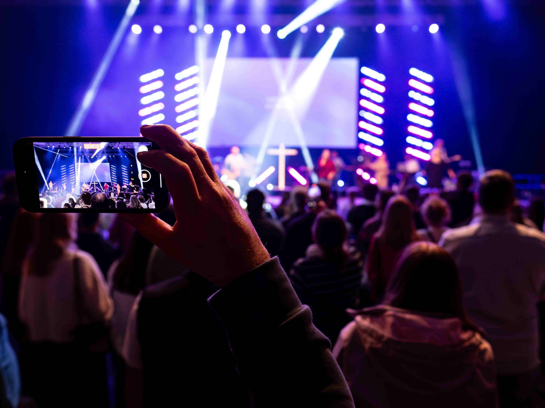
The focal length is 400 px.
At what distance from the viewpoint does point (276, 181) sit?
10851mm

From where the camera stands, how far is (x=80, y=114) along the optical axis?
10959 millimetres

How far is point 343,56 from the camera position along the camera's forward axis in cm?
1104

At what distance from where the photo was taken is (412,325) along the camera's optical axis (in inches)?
47.8

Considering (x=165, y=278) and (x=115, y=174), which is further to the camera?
(x=165, y=278)

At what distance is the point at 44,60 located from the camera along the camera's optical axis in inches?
422

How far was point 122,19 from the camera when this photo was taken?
34.4ft

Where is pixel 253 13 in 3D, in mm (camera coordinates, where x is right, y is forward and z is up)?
(-503, 10469, 5046)

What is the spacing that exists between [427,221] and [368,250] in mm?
489

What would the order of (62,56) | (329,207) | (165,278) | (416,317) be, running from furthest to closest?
(62,56) → (329,207) → (165,278) → (416,317)

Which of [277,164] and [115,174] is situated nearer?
[115,174]

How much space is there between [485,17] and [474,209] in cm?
938

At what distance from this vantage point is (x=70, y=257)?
2046mm

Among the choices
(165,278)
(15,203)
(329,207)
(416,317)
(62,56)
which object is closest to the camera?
(416,317)

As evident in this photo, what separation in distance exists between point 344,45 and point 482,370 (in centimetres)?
1105

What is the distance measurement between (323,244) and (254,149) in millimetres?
9396

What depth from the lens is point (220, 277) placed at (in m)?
0.55

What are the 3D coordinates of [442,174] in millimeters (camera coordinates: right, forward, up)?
(4124, 9620, 710)

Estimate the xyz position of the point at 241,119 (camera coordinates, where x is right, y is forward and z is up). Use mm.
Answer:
(-856, 10931, 2344)

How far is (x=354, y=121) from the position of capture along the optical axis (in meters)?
10.9

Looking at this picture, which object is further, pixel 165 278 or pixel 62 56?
pixel 62 56

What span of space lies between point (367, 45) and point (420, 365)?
37.1 ft

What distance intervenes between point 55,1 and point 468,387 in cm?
1251
